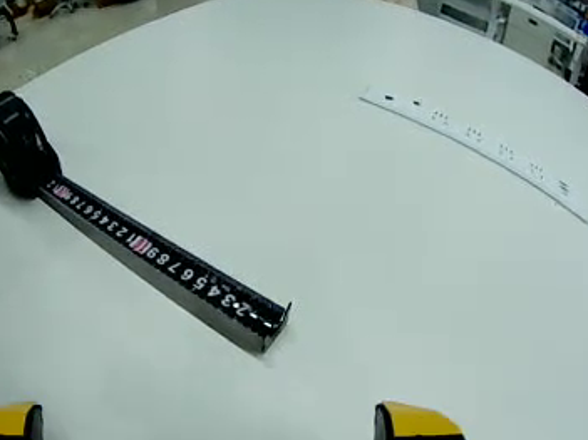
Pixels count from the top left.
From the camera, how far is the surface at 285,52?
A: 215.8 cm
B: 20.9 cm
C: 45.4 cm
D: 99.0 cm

C

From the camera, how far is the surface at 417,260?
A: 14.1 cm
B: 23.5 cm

B

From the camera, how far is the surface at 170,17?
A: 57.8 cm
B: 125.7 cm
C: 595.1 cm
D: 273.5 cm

A

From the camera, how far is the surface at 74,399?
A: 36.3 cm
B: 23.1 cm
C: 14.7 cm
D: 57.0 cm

C

